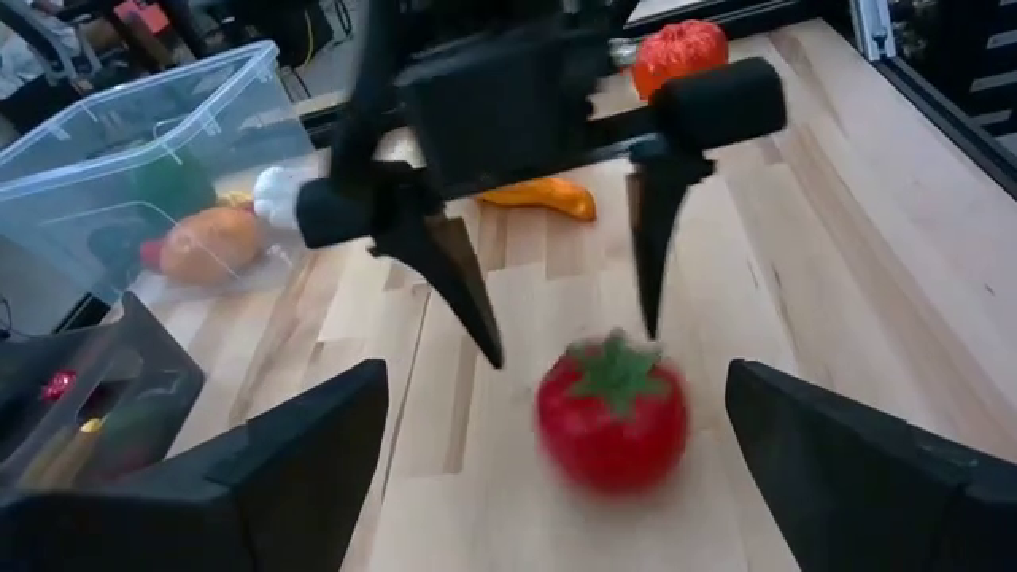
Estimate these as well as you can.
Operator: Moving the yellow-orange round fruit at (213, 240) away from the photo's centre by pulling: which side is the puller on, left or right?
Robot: left
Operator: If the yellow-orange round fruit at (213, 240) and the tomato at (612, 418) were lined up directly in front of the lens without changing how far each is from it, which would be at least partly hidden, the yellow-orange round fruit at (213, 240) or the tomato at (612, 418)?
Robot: the yellow-orange round fruit
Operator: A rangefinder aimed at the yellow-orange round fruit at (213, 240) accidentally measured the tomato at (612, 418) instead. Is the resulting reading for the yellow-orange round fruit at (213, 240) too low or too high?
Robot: too low
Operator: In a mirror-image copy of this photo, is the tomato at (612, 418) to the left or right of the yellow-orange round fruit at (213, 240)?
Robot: left
